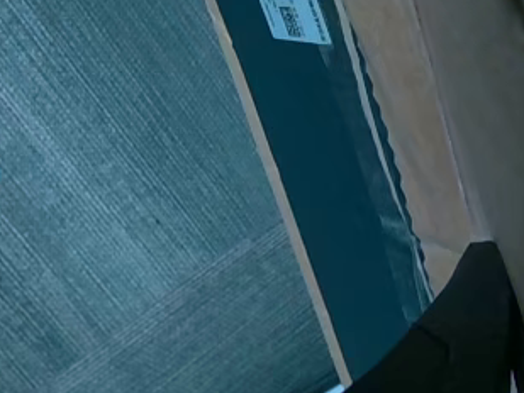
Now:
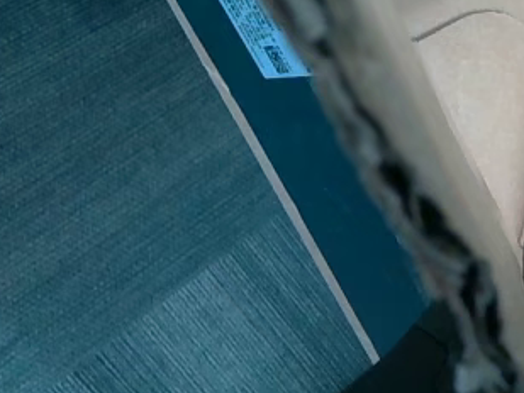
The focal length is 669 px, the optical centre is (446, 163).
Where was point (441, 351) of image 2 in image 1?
on the gripper
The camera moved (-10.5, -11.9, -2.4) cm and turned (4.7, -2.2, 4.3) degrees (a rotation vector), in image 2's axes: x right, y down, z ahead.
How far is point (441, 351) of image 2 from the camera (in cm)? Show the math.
Match in image 1: it moves with the camera, so can't triangulate
Depth by eye ≈ 6.7 cm
